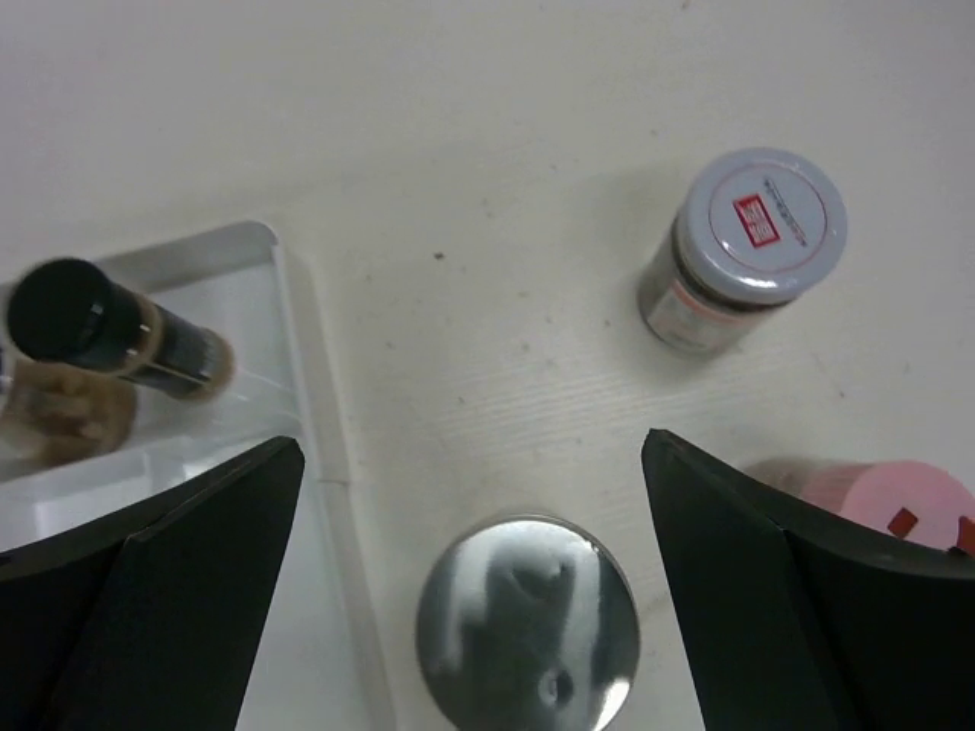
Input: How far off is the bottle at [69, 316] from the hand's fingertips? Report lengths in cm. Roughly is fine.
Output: 17
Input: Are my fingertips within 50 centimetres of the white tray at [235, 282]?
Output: Yep.
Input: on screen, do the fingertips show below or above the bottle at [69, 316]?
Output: Below.
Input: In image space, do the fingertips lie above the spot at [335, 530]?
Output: Yep.
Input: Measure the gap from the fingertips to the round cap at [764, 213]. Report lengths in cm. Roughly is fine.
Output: 16
